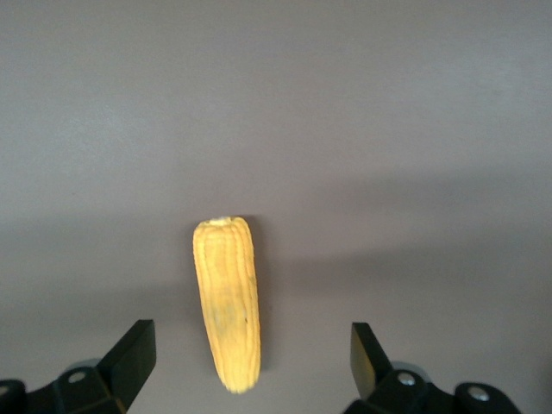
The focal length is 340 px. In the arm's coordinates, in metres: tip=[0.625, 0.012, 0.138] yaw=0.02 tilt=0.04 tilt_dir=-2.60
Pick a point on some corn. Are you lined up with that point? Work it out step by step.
Corn: pixel (222, 245)
Going straight down, the gripper lands at: (270, 251)
Error right in the image ≈ -0.035 m
Error up in the image ≈ 0.019 m
Image right, in the arm's axes = (cos(yaw), sin(yaw)) = (cos(0.02), sin(0.02)) = (1.000, 0.020)
Image up, in the arm's axes = (-sin(yaw), cos(yaw)) = (-0.020, 1.000)
Move = error right * image right + error up * image up = -0.035 * (1.000, 0.020) + 0.019 * (-0.020, 1.000) = (-0.035, 0.018) m
New position = tip + move = (0.625, 0.012) + (-0.035, 0.018) = (0.590, 0.030) m
Length of the move = sqrt((-0.035)^2 + 0.018^2) = 0.039 m
Lined up (within 0.02 m)? 0.039 >= 0.02, so no
